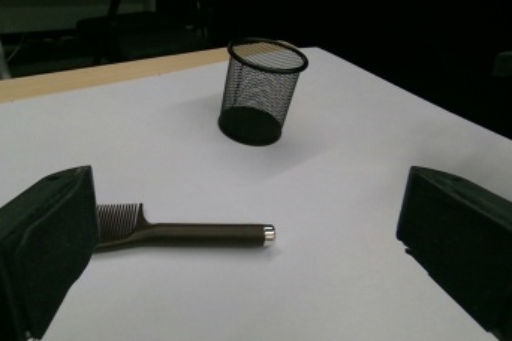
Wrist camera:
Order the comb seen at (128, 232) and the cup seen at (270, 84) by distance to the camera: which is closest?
comb
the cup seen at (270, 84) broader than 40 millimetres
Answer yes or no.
Yes.
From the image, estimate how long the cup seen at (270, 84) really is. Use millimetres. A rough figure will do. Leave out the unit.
128
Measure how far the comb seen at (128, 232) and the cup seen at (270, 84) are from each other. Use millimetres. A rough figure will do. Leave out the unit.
206
